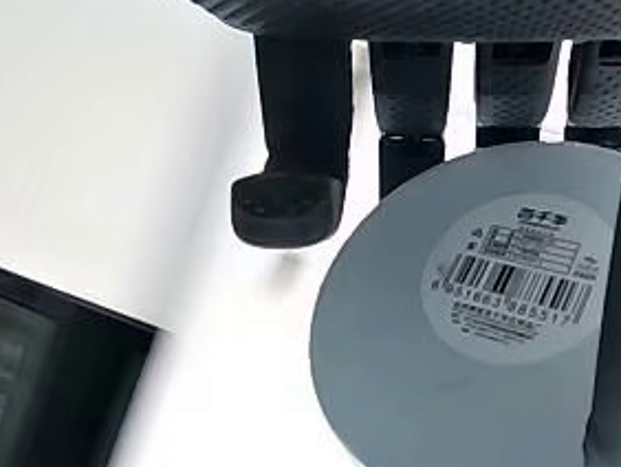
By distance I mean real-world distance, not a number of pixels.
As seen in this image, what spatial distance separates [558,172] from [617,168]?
10mm

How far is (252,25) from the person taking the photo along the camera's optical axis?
0.099 meters

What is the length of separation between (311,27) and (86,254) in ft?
1.841

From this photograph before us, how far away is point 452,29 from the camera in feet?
0.312

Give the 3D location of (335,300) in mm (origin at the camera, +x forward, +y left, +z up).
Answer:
(117, -5, -12)

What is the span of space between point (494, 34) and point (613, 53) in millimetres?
35

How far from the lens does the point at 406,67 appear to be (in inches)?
5.08

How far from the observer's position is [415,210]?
121 millimetres

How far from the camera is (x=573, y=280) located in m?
0.097

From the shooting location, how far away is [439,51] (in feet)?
0.413

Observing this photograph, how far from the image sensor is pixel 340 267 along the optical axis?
121mm

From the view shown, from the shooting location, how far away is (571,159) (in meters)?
0.112

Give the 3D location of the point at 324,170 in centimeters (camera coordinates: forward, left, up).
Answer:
(13.0, -0.3, 1.2)

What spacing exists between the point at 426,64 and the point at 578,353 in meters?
0.066

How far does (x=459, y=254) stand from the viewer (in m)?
0.110

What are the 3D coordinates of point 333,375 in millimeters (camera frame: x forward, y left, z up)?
(109, -4, -23)
